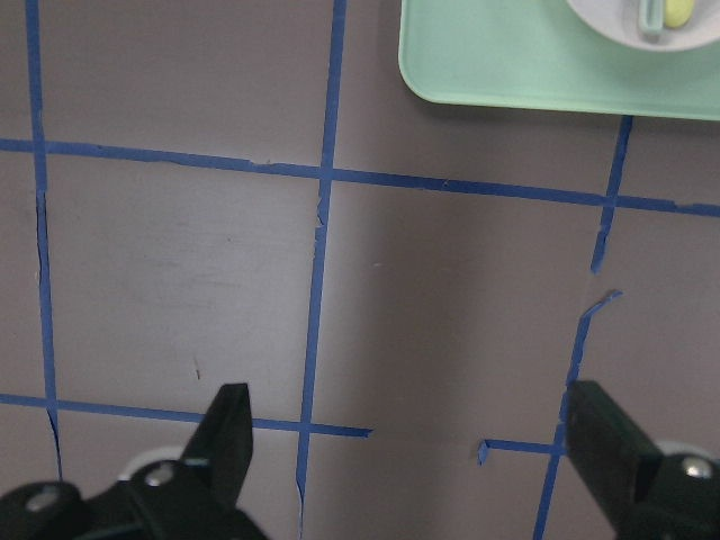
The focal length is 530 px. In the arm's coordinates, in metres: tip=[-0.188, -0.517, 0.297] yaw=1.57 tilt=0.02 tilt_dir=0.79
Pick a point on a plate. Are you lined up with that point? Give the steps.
Plate: pixel (611, 17)
Where the gripper would land: (386, 237)
Error right in the picture ≈ 0.174 m
Error up in the picture ≈ 0.171 m
Picture right, in the arm's axes = (cos(yaw), sin(yaw)) = (cos(1.57), sin(1.57)) = (0.001, 1.000)
Picture up, in the arm's axes = (-sin(yaw), cos(yaw)) = (-1.000, 0.001)
Move = error right × picture right + error up × picture up = 0.174 × (0.001, 1.000) + 0.171 × (-1.000, 0.001) = (-0.171, 0.174) m
Goal = tip + move = (-0.188, -0.517) + (-0.171, 0.174) = (-0.359, -0.343) m
Distance to move = √((-0.171)² + 0.174²) = 0.244 m
Lined up (within 0.02 m)? 0.244 ≥ 0.02, so no
